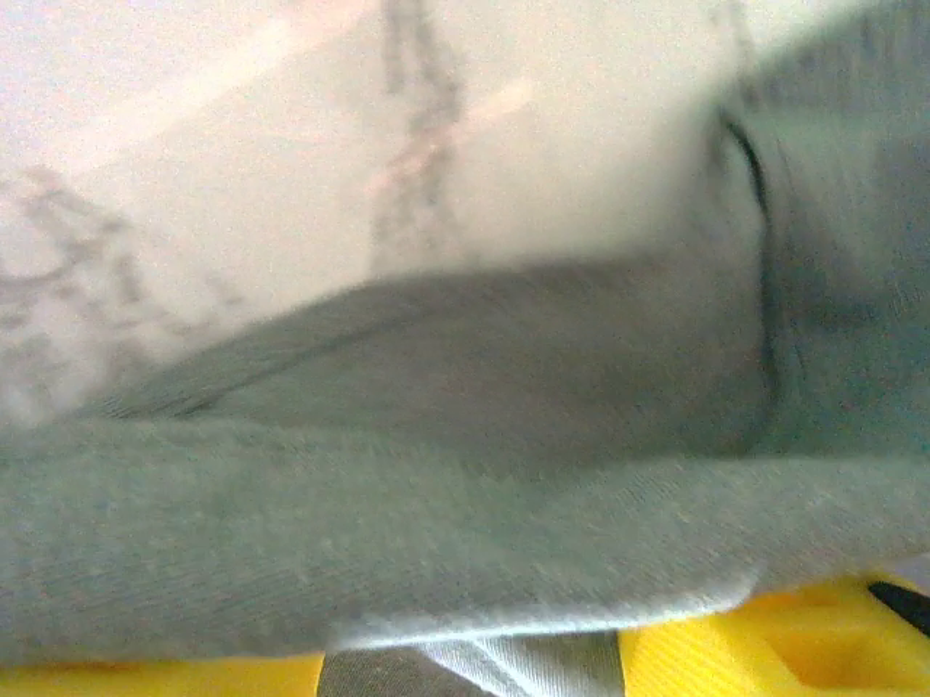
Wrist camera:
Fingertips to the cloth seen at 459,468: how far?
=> My estimate: 15 mm.
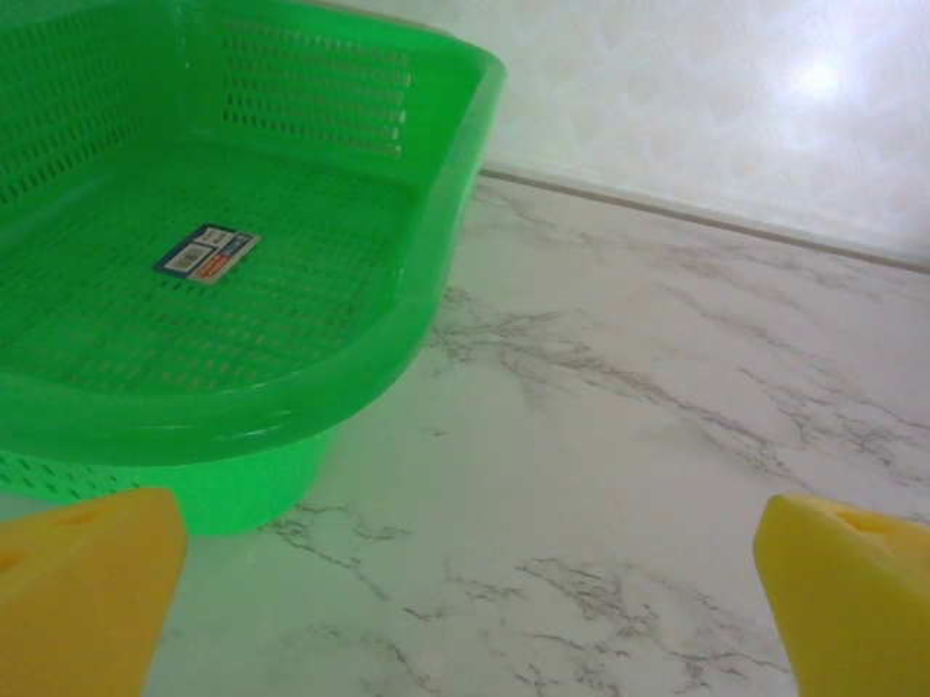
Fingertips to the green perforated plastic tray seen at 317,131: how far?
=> My estimate: 389 mm.
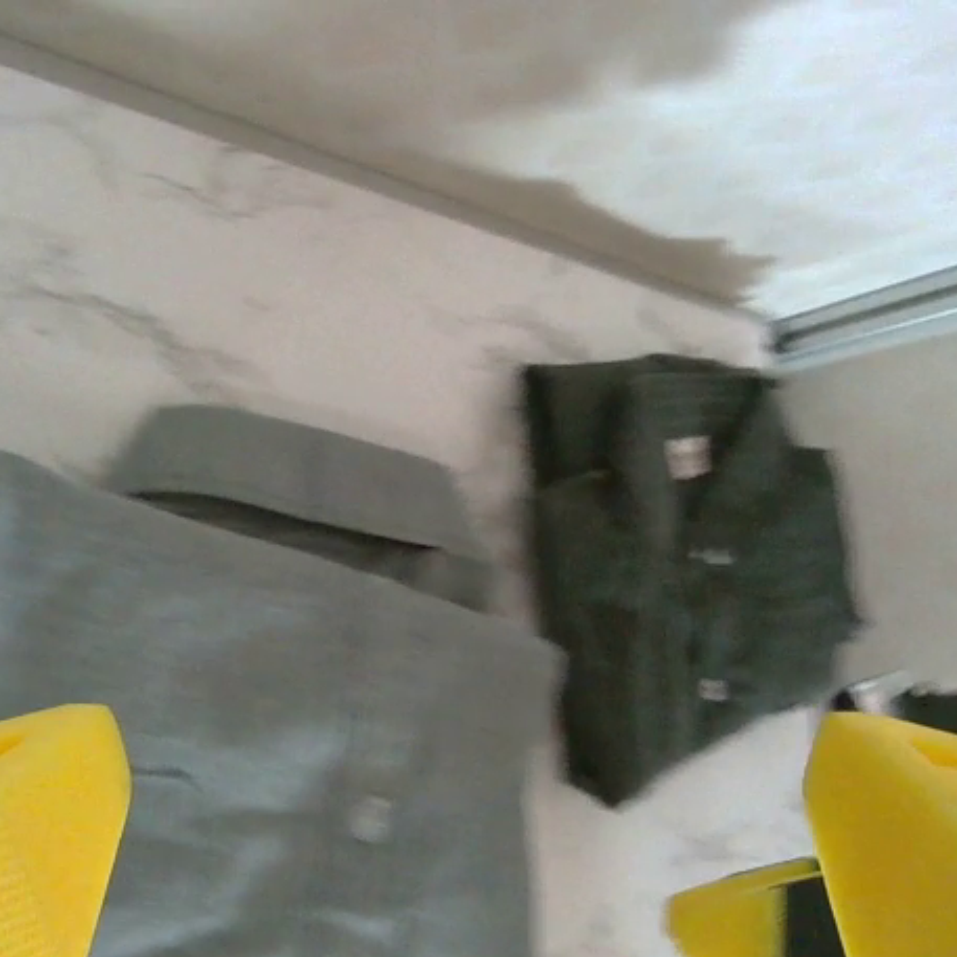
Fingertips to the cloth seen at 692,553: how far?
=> My estimate: 384 mm.
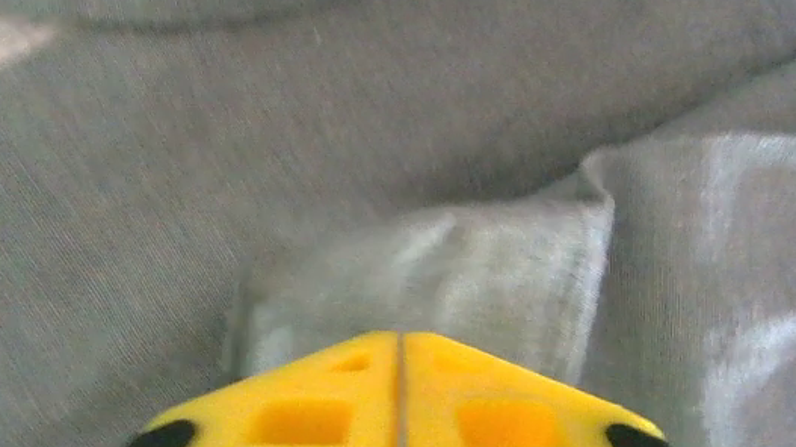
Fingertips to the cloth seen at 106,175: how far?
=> My estimate: 65 mm.
